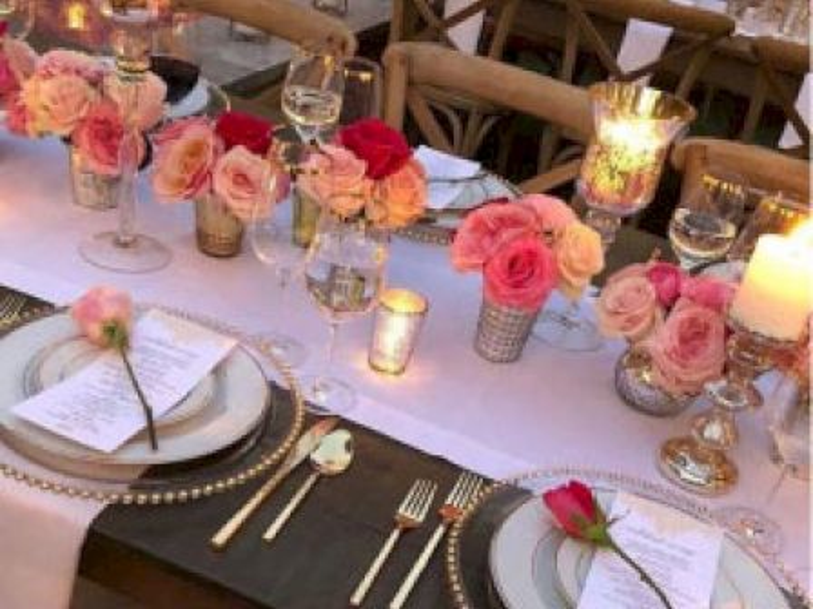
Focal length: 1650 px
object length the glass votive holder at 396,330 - 0.1 m
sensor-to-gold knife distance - 1.5 m
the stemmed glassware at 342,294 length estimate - 0.2 m
